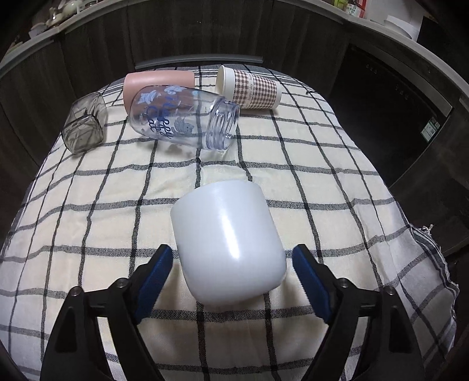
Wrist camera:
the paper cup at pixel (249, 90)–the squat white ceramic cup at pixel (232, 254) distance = 23 centimeters
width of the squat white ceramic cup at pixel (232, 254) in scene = 6 centimeters
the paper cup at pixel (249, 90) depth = 22 centimeters
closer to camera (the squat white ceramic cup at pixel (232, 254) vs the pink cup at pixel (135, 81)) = The squat white ceramic cup
